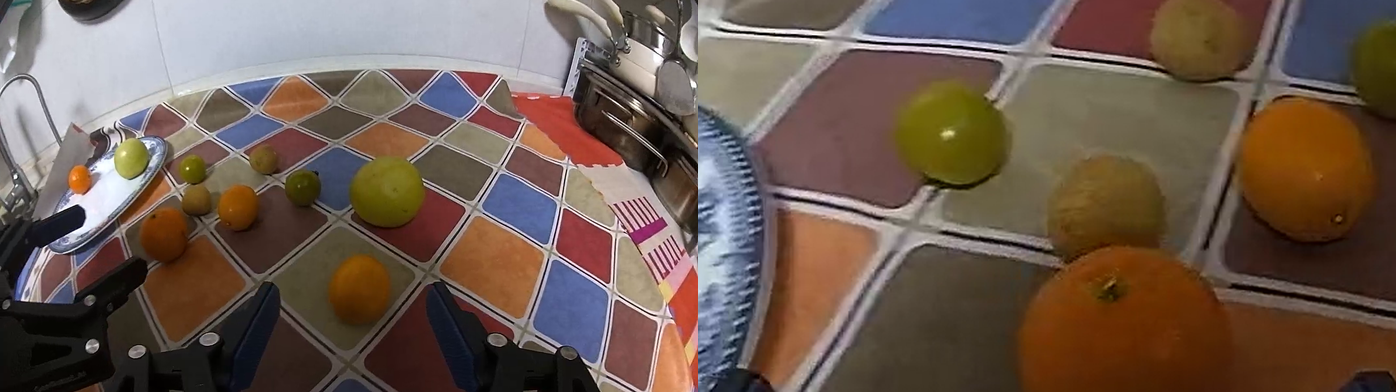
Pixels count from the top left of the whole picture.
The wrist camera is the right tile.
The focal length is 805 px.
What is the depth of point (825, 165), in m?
0.232
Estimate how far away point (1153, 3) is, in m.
0.269
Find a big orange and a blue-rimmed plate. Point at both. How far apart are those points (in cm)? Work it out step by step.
Big orange: pixel (1123, 352), depth ~ 13.5 cm
Blue-rimmed plate: pixel (730, 251), depth ~ 19.4 cm
Offset in the image plane ~ 9.5 cm
Depth offset = 19.4 - 13.5 = 5.9 cm
Straight-line distance = sqrt(offset in the image plane**2 + depth offset**2) = sqrt(9.5**2 + 5.9**2) = 11.2 cm
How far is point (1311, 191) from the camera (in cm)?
16.9
